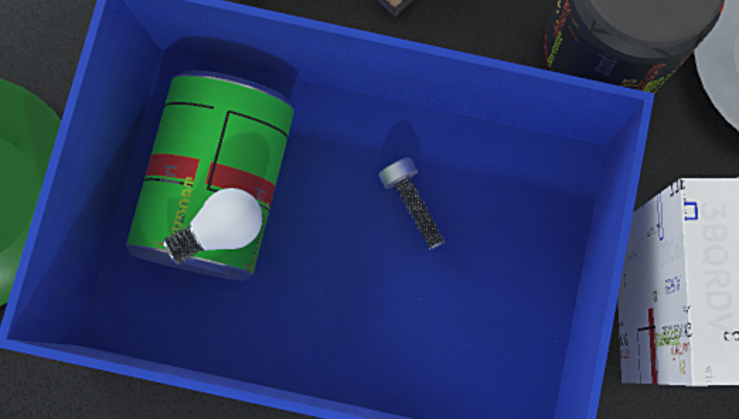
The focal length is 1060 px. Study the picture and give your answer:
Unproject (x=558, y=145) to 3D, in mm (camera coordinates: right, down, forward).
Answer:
(120, -41, 669)

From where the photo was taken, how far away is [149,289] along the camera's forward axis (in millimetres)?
665

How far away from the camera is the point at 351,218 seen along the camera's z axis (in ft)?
2.188

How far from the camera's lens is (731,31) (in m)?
0.672

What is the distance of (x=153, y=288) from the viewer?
2.183ft

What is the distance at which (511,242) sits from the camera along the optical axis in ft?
2.168

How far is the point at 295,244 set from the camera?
0.666 metres

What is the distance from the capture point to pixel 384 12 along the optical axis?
2.263ft

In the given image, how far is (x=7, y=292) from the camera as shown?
655mm

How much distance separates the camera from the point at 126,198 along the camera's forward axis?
67.5cm

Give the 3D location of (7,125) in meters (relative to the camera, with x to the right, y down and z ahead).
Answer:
(-0.225, -0.053, 0.679)
